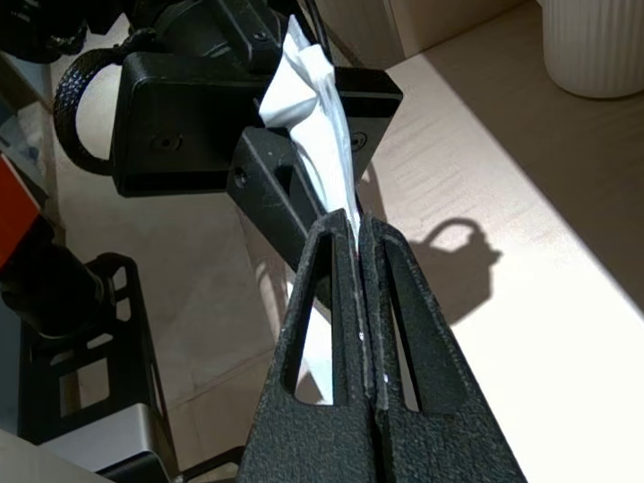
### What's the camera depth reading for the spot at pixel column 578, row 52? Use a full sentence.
The spot at pixel column 578, row 52 appears at a camera distance of 40.5 centimeters.

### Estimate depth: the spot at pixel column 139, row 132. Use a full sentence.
The photo places the spot at pixel column 139, row 132 at a depth of 19.4 centimeters.

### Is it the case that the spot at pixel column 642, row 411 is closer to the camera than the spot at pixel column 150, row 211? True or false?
True

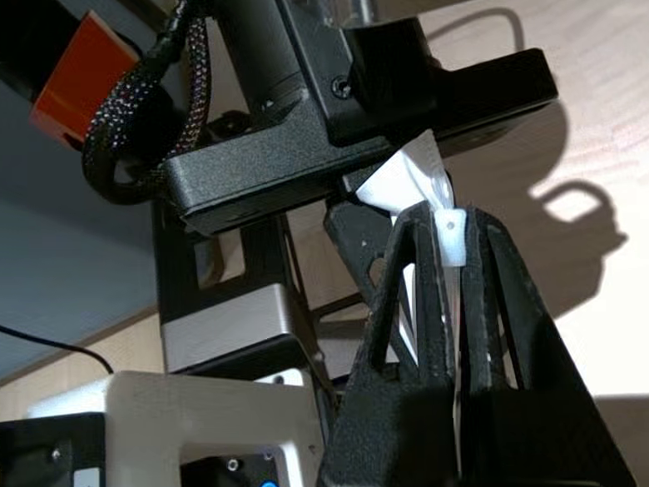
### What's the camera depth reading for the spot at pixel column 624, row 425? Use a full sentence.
The spot at pixel column 624, row 425 appears at a camera distance of 23.4 centimeters.

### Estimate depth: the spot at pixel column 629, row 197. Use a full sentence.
The photo places the spot at pixel column 629, row 197 at a depth of 27.0 centimeters.

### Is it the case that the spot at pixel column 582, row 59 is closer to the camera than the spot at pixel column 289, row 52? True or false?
False

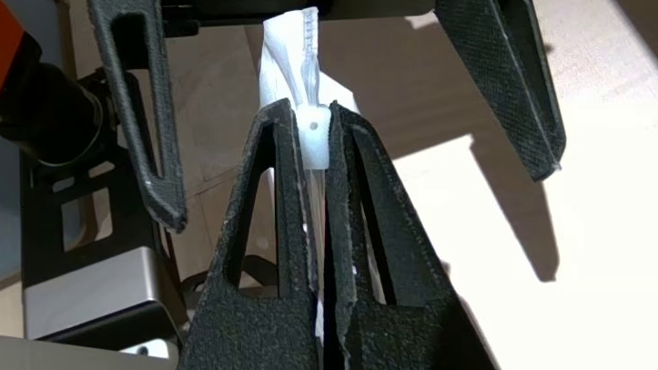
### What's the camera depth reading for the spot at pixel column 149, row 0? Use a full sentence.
The spot at pixel column 149, row 0 appears at a camera distance of 14.1 centimeters.

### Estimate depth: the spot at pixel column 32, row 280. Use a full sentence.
The photo places the spot at pixel column 32, row 280 at a depth of 56.2 centimeters.

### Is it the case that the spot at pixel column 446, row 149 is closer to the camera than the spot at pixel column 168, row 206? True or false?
False

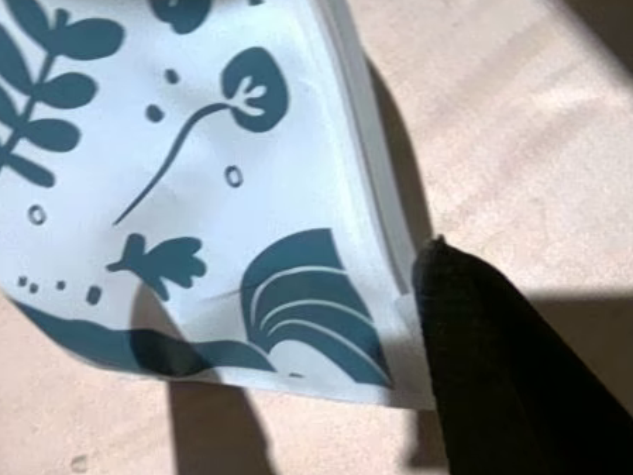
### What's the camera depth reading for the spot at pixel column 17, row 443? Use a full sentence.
The spot at pixel column 17, row 443 appears at a camera distance of 20.9 centimeters.

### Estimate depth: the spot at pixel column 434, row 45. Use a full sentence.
The photo places the spot at pixel column 434, row 45 at a depth of 21.4 centimeters.

